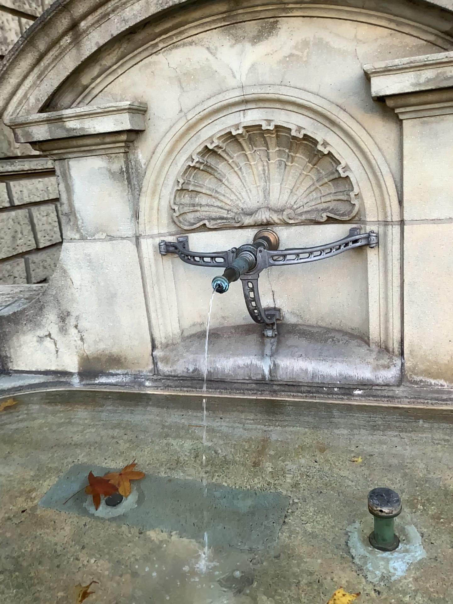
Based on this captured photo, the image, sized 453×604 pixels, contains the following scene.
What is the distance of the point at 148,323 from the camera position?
6.33ft

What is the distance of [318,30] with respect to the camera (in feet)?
4.87

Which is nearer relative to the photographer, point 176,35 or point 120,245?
point 176,35

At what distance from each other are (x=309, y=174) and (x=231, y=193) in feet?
0.96

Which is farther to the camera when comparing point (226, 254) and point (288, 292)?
point (288, 292)

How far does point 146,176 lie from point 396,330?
100 centimetres

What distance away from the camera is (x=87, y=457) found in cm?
205

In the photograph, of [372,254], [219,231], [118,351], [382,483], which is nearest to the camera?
[382,483]

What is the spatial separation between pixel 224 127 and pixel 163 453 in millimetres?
1221

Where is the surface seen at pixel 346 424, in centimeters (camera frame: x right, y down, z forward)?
(43, 46, 178)

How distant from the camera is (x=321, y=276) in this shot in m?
1.79

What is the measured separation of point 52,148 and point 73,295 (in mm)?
557

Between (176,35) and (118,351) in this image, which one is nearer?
(176,35)

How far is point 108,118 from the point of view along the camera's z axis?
1.65 metres

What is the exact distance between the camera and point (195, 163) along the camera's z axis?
1749mm

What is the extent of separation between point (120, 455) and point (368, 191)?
1.38 metres

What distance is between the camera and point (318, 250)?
1.56 m

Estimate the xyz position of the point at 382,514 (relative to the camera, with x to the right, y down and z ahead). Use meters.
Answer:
(0.38, 0.54, 1.23)

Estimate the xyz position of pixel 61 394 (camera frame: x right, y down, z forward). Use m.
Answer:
(-0.70, 0.42, 2.13)

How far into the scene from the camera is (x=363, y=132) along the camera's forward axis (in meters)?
1.52

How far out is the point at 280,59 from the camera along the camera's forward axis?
5.03ft

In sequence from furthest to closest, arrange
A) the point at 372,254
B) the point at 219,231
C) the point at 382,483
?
the point at 219,231
the point at 372,254
the point at 382,483

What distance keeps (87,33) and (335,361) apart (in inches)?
52.7
